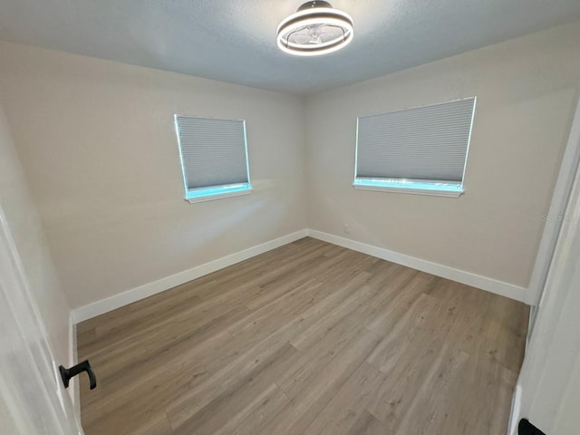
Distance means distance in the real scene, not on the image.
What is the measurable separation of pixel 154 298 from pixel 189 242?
704mm

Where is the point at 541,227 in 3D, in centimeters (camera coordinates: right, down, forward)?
(224, 8, 205)

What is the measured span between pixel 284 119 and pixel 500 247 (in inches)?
120

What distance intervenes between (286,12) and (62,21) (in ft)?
4.70

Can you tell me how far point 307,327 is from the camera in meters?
2.03

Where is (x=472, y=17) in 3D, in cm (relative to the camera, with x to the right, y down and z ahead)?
(128, -140, 161)

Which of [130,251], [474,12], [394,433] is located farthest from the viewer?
[130,251]

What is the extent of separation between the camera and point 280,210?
12.2 feet

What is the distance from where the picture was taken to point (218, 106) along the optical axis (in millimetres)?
2783

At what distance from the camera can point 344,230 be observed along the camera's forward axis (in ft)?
12.0

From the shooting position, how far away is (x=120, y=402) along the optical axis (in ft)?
4.86

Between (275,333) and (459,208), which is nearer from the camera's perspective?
(275,333)

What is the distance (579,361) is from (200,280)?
3.01 m

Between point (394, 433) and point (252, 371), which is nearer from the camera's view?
point (394, 433)

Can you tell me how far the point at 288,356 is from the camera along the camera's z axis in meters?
1.75

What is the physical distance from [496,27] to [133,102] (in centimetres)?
313

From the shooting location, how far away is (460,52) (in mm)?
2154

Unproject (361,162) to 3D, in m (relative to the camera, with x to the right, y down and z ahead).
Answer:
(1.01, -0.77, 3.25)

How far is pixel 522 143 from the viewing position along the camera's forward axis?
2.03m

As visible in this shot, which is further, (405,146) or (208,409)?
(405,146)

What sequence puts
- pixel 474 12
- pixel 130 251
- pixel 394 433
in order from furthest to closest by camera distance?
pixel 130 251, pixel 474 12, pixel 394 433

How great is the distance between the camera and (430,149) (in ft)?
8.50

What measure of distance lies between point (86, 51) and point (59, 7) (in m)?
0.61
